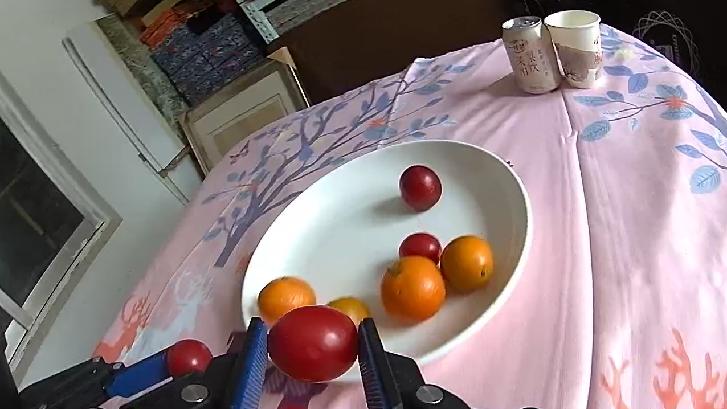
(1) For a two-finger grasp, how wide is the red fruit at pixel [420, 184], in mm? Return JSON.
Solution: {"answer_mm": 40}
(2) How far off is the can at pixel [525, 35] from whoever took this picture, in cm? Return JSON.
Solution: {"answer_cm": 30.0}
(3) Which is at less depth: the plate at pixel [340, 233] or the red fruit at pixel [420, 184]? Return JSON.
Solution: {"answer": "red fruit"}
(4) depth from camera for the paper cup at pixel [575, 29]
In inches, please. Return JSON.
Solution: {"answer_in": 9.8}
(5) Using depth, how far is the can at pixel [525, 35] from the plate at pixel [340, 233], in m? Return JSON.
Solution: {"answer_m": 0.321}
